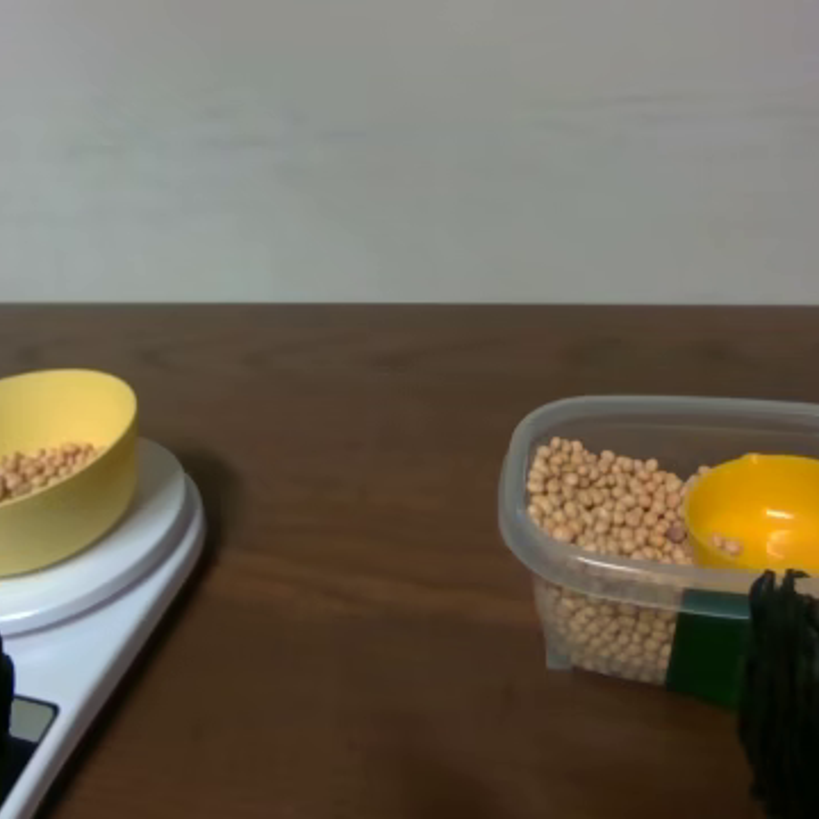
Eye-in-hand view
Give the horizontal offset in the image from the fingertips to the yellow-green bowl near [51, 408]. Report lengths in centimetres. Answer: 16 centimetres to the left
The yellow scoop right of the gripper? Write 1 for yes and 0 for no. Answer: 1
how far ahead along the gripper direction is the white scale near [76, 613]
Report lengths in centimetres. Answer: 17 centimetres
